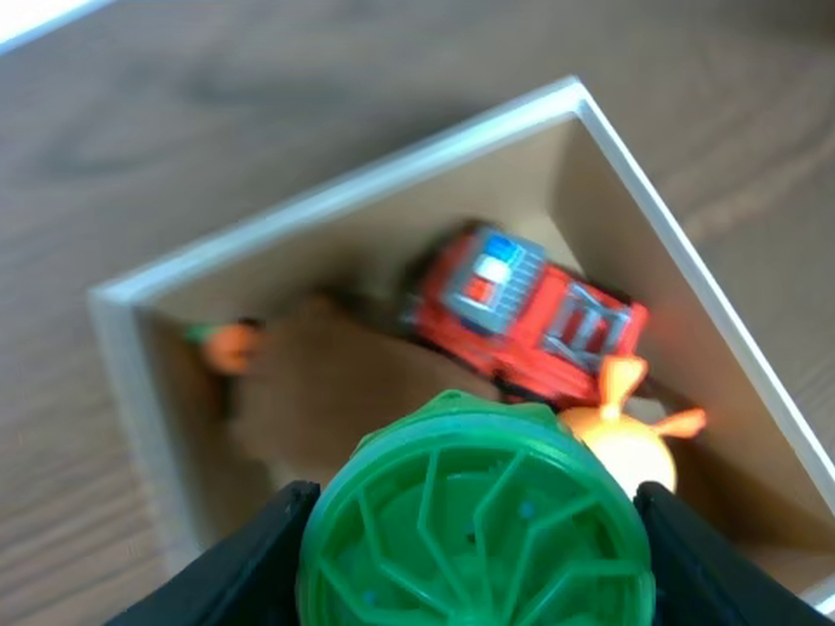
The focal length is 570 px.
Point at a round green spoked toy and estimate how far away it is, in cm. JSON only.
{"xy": [474, 527], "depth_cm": 7.8}
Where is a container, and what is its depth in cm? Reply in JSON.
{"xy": [533, 171], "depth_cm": 24.7}
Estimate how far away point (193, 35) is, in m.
0.347
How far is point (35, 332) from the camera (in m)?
0.293
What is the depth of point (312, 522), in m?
0.081
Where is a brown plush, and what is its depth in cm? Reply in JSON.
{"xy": [340, 376], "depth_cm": 20.8}
